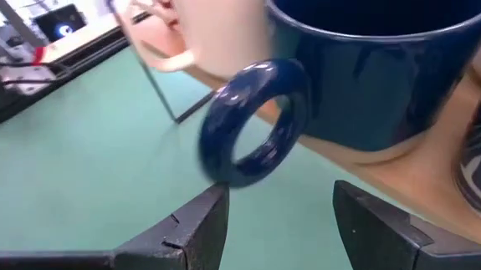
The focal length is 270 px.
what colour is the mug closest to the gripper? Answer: It's dark blue.
Is the dark blue mug near (381,75) located at the right of the gripper, in this picture? Answer: Yes
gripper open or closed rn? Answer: Open
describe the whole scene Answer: Two black gripper fingers reach in from the bottom edge toward a glossy mug with its handle facing the camera. That mug and a paler one behind it sit on a light wooden surface above a pale green background. There are some blurry dark items and cables in the upper left.
